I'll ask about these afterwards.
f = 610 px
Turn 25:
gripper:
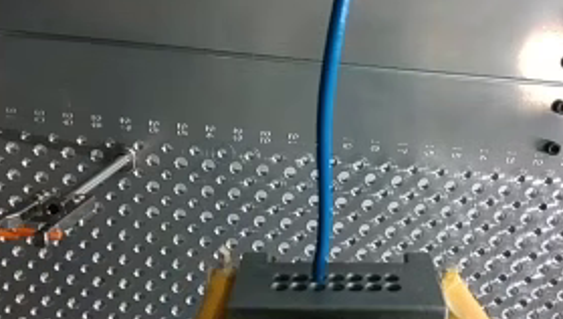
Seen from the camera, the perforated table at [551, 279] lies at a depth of 455 mm.
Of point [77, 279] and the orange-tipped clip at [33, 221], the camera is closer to the orange-tipped clip at [33, 221].
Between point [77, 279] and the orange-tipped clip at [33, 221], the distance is 181 mm.
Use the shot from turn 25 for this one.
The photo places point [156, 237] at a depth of 467 mm.
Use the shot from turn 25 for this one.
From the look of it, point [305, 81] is 431 mm from the camera.
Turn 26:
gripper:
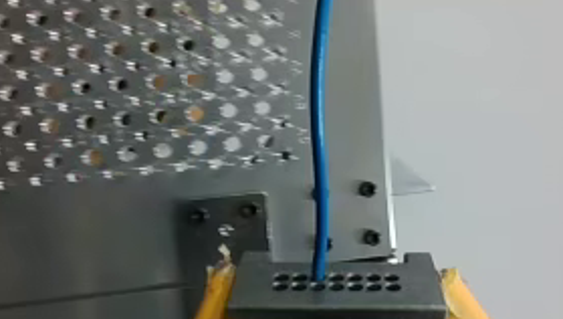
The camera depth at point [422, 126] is 393 mm.
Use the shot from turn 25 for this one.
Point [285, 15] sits 422 mm from the camera.
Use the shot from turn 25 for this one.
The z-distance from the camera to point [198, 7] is 425 mm.
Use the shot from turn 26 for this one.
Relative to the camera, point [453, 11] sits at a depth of 394 mm.
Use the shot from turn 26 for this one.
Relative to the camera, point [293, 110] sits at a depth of 367 mm.
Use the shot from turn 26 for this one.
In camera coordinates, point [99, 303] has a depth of 359 mm.
